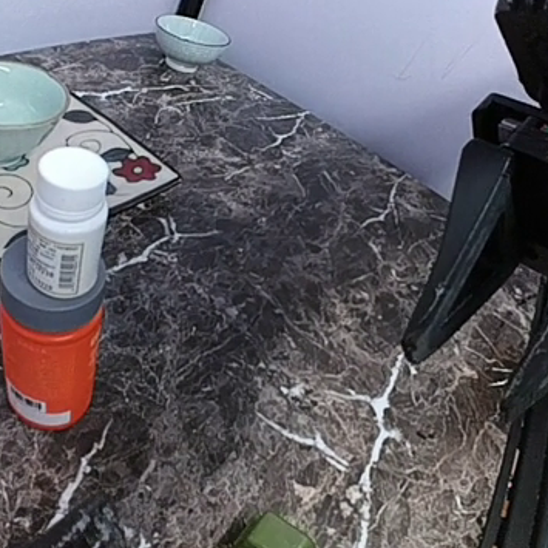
Q1. Would the white bottle at 68,210 appear on the right or left if this photo were shown mirrored?
A1. right

Q2. Compared with the orange pill bottle at 51,335, does the white bottle at 68,210 have more room between it and the photo's bottom edge?
A2. yes

Q3. With pixel rows counted downward from the top edge, which has the smaller row number, the white bottle at 68,210 or the orange pill bottle at 51,335?
A3. the white bottle

Q4. Would a small move of the gripper to the camera's left take it farther from the white bottle at 68,210?
A4. no

